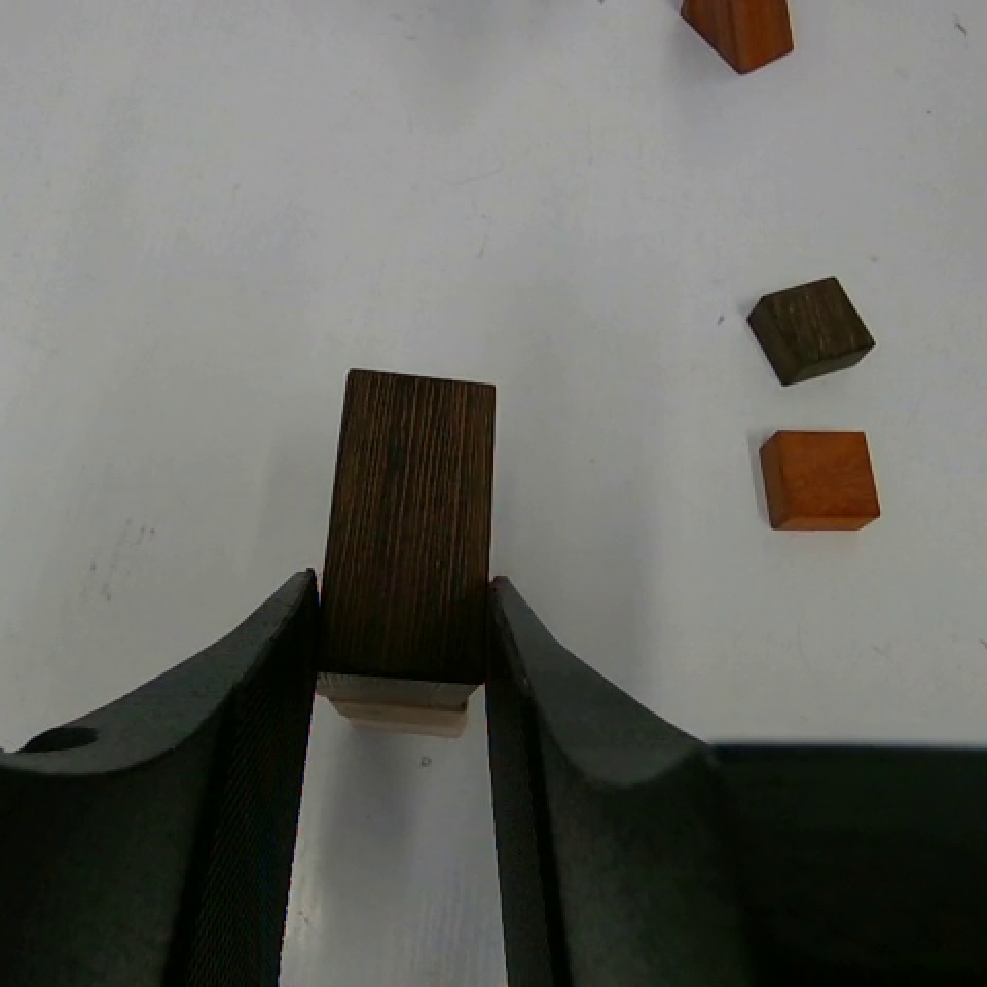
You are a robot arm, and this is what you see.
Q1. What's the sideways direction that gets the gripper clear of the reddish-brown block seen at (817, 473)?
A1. Left.

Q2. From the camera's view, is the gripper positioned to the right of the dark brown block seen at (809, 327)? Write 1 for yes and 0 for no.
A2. 0

